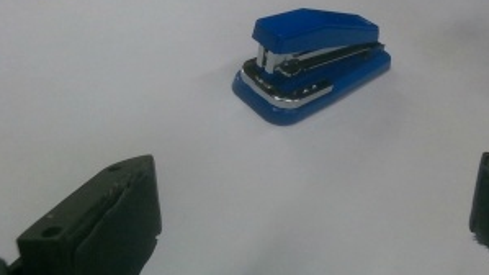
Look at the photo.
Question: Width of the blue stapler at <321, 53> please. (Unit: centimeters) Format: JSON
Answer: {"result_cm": 6.8}

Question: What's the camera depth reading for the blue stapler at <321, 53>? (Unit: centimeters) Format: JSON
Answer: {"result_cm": 24.7}

